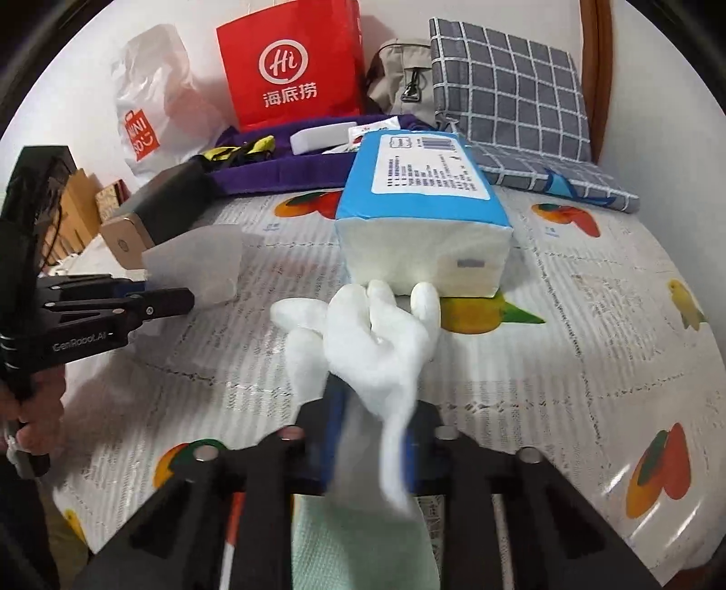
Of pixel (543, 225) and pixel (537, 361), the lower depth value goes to pixel (537, 361).
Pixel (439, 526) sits 3.4 inches from the camera.
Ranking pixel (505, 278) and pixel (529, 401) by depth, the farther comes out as pixel (505, 278).
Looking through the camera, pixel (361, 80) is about 14.1 inches away.
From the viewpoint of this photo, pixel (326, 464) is 2.8 inches away.
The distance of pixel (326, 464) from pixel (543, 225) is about 9.8 inches.
